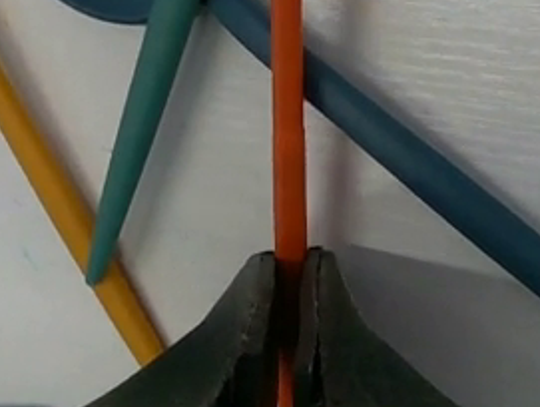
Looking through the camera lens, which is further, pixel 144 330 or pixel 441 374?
pixel 144 330

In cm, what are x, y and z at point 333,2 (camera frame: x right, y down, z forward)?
(1.1, -3.6, 13.8)

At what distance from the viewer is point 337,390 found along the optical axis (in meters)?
0.085

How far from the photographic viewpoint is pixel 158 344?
0.573ft

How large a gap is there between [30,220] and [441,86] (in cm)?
10.4

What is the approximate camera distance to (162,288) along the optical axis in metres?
0.172

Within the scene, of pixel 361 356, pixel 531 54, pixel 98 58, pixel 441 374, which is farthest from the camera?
pixel 98 58

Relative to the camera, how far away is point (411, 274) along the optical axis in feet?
0.469

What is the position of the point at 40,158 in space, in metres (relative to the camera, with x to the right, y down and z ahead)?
(-0.049, -0.010, 0.174)

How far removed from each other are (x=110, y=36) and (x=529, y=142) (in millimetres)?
88

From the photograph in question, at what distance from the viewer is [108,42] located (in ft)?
0.541

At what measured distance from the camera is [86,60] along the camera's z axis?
169 millimetres

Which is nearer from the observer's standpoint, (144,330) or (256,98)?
(256,98)

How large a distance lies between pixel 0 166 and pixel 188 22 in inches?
2.67

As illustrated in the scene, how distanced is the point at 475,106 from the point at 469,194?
0.049 feet

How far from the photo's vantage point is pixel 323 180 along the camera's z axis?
0.147 meters

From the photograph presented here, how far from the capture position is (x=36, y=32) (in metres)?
0.174

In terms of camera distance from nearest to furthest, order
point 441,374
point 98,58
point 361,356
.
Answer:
point 361,356, point 441,374, point 98,58

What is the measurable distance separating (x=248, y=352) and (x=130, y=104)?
0.237 ft

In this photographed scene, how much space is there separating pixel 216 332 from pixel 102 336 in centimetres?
8.6

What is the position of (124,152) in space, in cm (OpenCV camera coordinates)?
(-2.9, -1.0, 15.9)

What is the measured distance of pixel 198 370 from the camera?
9.3 cm
